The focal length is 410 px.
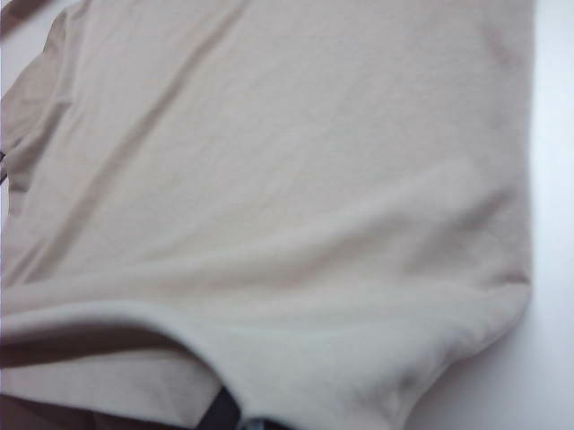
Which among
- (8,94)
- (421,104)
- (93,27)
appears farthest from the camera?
(8,94)

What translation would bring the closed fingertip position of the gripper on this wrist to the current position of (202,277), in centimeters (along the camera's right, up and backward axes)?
(-5.2, -0.6, -18.1)

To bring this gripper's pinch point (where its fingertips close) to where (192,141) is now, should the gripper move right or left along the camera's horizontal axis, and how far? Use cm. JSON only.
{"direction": "left", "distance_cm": 7.2}

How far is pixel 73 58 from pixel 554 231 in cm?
53.9

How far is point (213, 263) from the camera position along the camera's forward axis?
0.28 meters

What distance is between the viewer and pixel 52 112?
0.47 m

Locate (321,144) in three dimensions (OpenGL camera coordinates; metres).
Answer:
(0.019, 0.044, -0.259)

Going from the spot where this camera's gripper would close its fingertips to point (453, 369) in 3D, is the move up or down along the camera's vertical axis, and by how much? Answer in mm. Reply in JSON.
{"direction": "down", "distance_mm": 31}

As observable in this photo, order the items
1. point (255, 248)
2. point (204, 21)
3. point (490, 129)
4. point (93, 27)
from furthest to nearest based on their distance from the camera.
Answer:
point (93, 27) > point (204, 21) > point (255, 248) > point (490, 129)

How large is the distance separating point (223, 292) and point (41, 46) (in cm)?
54.4

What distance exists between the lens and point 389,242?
0.21m

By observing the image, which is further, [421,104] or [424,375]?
[421,104]

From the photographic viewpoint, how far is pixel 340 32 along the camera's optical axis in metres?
0.28

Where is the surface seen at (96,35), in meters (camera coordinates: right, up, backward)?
(-0.237, 0.216, -0.495)

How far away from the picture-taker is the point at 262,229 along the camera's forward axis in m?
0.26

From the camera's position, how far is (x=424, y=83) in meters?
0.23

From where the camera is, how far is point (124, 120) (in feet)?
1.31

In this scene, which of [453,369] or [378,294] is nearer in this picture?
[453,369]

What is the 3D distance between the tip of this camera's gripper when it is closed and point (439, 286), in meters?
0.13

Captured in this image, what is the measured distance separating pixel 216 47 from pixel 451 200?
9.76 inches

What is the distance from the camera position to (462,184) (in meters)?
0.20

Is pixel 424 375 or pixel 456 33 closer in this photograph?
pixel 424 375

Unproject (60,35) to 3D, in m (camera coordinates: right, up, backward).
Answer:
(-0.320, 0.247, -0.565)

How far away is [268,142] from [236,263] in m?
0.09

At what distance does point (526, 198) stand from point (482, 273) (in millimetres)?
39

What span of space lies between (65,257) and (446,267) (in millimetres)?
336

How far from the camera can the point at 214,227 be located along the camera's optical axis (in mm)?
287
